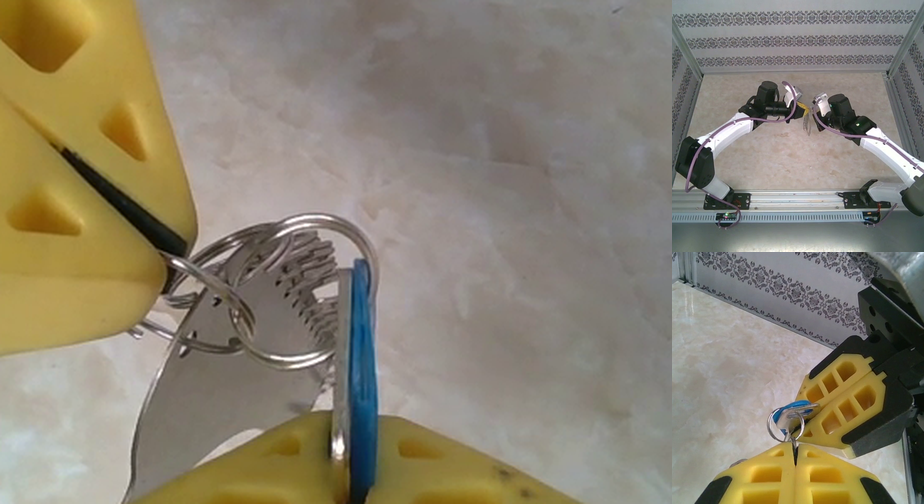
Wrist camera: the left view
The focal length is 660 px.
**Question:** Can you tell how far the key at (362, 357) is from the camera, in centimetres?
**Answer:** In camera coordinates, the key at (362, 357) has a depth of 8.0 centimetres.

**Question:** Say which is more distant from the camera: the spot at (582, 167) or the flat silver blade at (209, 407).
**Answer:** Between the flat silver blade at (209, 407) and the spot at (582, 167), the one that lies farther from the camera is the spot at (582, 167).

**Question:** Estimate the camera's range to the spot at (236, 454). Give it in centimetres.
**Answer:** The spot at (236, 454) is at a depth of 8.2 centimetres.

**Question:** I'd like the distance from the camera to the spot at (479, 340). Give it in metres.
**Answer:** The distance between the lens and the spot at (479, 340) is 0.323 metres.

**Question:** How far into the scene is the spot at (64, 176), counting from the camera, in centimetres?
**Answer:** The spot at (64, 176) has a depth from the camera of 6.5 centimetres.

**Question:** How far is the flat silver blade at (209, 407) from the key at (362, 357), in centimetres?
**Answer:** A string stretched from the flat silver blade at (209, 407) to the key at (362, 357) would measure 7.5 centimetres.

